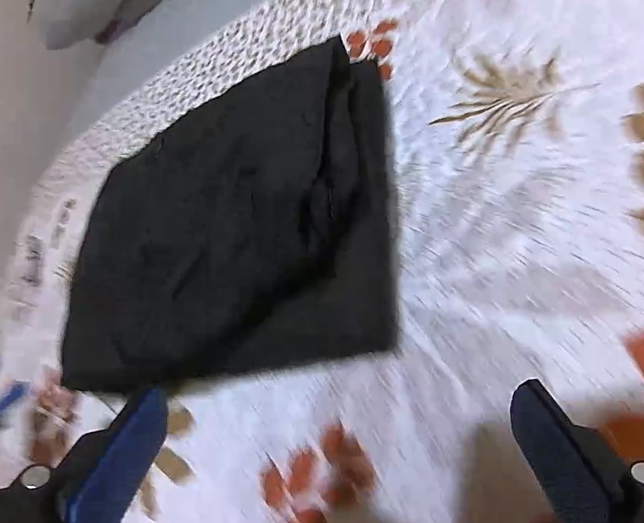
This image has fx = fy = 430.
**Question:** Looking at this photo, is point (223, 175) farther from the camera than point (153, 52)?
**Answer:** Nope.

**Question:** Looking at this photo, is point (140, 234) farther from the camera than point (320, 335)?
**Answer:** Yep.

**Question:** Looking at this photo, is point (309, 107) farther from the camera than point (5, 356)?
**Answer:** Nope.

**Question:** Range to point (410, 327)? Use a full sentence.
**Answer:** The distance from the camera to point (410, 327) is 21.5cm.

